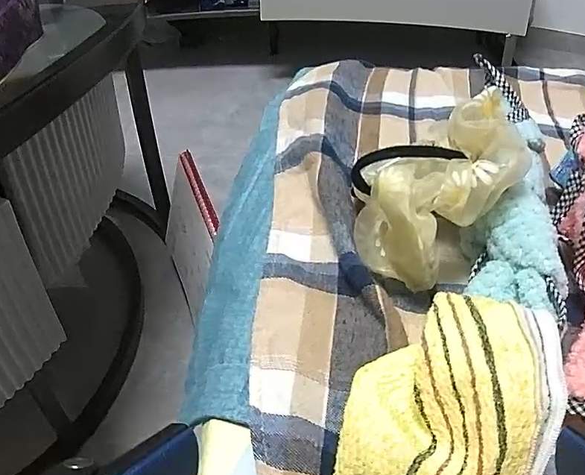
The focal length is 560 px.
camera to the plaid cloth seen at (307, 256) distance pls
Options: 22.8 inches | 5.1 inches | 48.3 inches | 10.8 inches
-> 10.8 inches
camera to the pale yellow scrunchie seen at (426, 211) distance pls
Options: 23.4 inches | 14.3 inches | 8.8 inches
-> 8.8 inches
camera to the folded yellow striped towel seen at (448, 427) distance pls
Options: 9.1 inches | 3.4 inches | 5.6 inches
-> 5.6 inches
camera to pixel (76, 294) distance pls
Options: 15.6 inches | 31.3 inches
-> 31.3 inches
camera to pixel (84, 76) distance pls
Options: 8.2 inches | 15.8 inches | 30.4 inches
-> 15.8 inches
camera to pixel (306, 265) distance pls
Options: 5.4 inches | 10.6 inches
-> 10.6 inches
